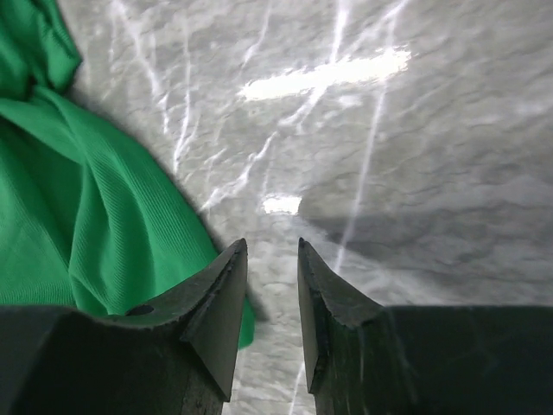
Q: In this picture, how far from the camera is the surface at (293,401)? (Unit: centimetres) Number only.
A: 21.2
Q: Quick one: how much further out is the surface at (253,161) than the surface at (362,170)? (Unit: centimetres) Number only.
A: 2.7
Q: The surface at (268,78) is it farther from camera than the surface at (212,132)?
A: no
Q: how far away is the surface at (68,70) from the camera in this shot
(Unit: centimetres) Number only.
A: 20.9
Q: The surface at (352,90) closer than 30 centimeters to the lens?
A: yes
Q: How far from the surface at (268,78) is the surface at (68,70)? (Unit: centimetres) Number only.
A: 14.5
